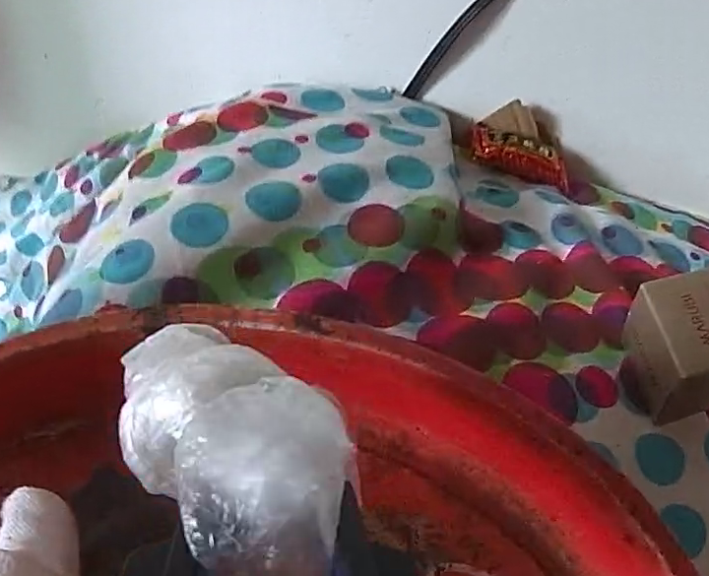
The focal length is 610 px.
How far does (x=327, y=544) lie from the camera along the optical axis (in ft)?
0.342

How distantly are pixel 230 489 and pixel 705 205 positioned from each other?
370 mm

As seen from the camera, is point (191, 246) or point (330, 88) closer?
point (191, 246)

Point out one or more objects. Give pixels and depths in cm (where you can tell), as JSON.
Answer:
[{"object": "rolled white sock", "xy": [14, 571], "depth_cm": 12.6}, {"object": "crumpled clear plastic bag", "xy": [240, 443]}, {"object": "red tray", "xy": [526, 433], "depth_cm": 18.6}]

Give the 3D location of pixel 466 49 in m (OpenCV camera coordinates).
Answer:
(0.068, -0.139, 0.332)

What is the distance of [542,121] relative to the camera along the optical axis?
1.151ft

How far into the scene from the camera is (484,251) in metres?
0.299

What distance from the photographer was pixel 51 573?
0.132 metres

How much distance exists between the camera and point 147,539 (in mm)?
181

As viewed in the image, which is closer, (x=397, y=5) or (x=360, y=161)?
(x=360, y=161)

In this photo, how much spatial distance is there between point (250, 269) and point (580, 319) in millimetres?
155

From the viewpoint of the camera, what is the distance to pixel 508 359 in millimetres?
251

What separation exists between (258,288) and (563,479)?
0.146 m

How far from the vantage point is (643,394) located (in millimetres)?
242

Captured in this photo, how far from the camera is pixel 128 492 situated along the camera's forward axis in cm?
19.2

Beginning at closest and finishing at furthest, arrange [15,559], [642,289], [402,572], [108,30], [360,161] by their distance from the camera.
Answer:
[402,572] < [15,559] < [642,289] < [360,161] < [108,30]

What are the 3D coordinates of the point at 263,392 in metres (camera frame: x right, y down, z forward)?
(-0.017, 0.020, 0.114)

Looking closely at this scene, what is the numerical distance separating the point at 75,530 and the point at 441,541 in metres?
0.120
